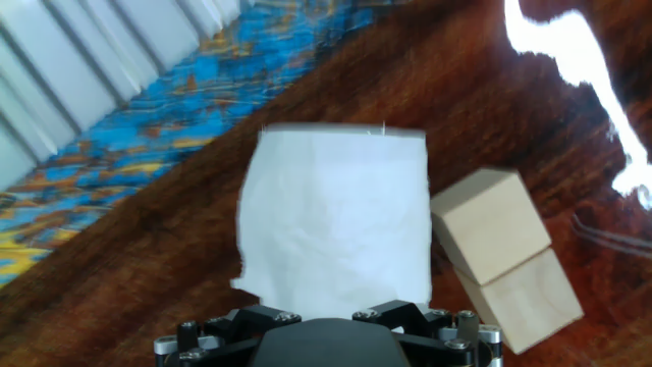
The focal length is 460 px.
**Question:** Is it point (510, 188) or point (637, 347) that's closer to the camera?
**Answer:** point (510, 188)

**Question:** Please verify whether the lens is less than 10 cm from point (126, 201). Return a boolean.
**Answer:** False

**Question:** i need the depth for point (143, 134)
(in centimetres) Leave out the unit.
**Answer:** 35.8

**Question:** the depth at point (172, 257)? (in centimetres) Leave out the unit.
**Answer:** 37.2

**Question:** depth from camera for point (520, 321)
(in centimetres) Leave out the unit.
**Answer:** 34.1

